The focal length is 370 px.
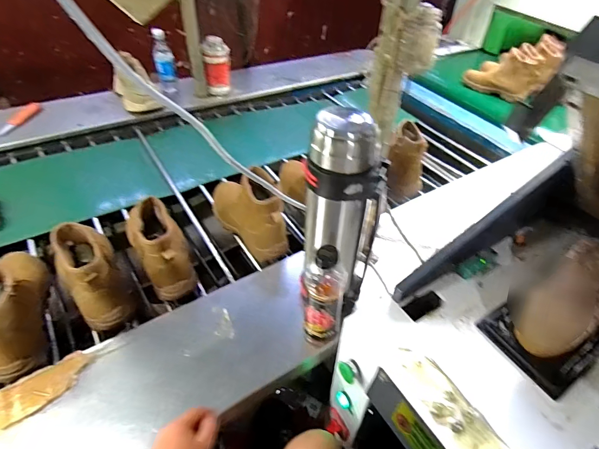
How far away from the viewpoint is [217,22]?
138.8cm

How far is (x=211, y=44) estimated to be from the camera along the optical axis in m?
1.34

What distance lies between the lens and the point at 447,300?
60.9 centimetres

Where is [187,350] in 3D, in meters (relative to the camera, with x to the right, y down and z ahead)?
(-0.202, 0.233, 0.688)

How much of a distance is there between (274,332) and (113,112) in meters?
0.95

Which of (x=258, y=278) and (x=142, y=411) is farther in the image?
(x=258, y=278)

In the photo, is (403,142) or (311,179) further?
(403,142)

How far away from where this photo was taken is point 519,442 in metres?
0.43

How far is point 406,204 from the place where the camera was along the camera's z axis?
105.5 cm

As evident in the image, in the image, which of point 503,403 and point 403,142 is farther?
point 403,142

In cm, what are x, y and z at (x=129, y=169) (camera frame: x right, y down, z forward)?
(-51.2, -16.5, 119.7)

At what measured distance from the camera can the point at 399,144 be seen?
1030 millimetres

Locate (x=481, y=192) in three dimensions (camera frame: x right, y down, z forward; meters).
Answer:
(0.551, -0.096, 1.062)

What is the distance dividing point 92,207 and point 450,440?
3.708ft

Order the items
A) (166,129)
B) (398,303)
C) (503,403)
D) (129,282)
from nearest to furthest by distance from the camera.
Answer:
(503,403) < (398,303) < (129,282) < (166,129)

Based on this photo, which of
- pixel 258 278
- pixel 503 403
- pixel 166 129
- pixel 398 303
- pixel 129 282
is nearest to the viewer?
pixel 503 403

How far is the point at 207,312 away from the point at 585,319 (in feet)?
2.16

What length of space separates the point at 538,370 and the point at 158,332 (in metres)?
0.65

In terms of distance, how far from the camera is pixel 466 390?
0.49 metres

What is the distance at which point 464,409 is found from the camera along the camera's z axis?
1.535 ft

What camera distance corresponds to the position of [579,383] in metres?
0.49

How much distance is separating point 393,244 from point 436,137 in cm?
65.4

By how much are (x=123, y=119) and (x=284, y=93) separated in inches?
24.53
